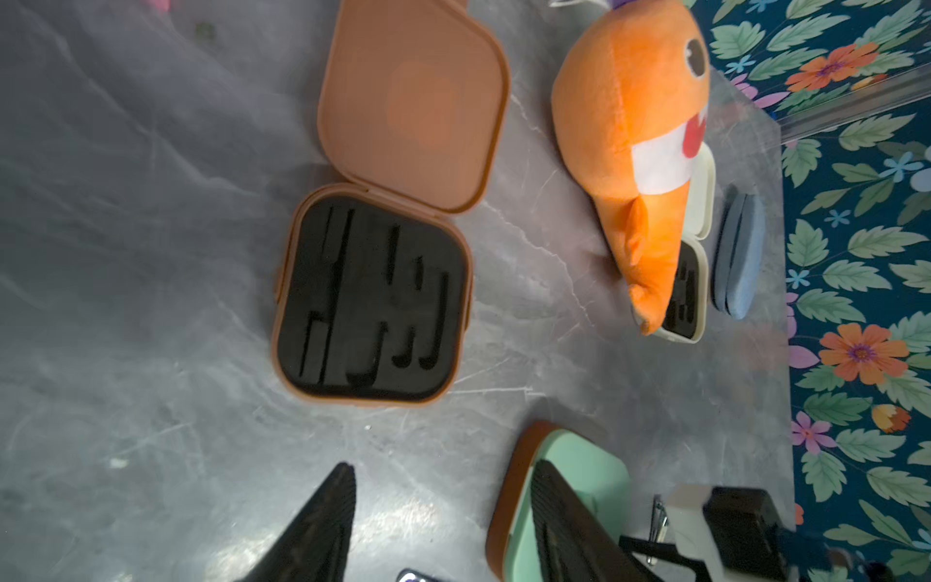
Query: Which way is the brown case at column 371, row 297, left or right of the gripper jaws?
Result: Left.
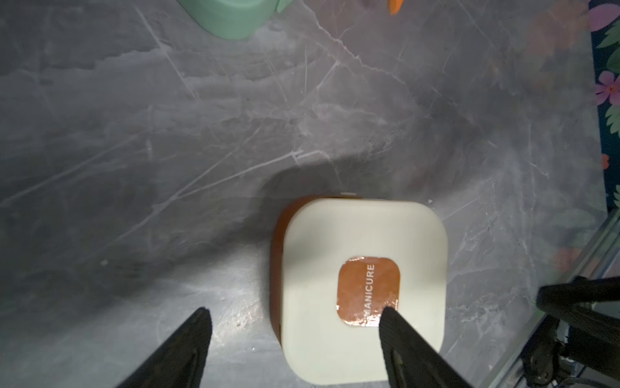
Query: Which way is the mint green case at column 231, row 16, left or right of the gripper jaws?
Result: Left.
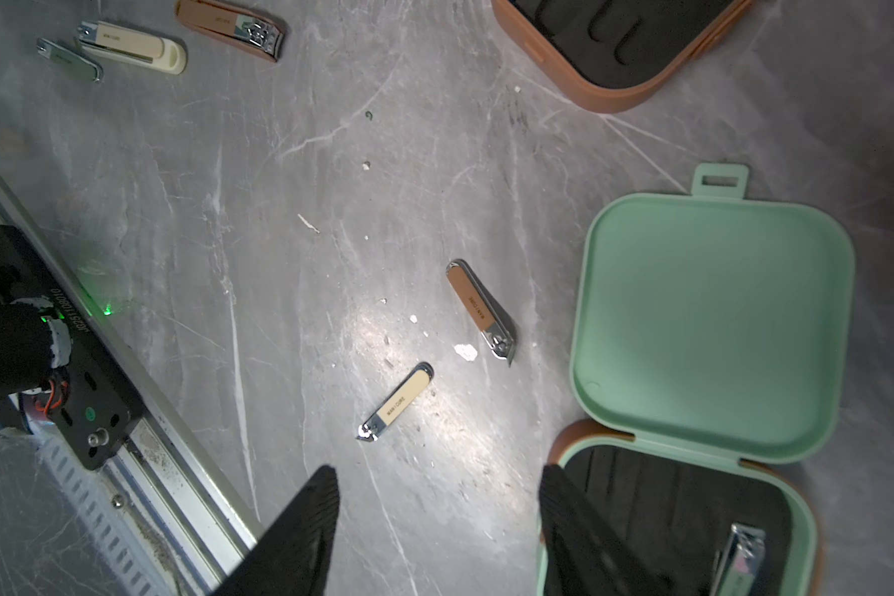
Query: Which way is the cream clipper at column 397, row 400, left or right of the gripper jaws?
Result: Left.
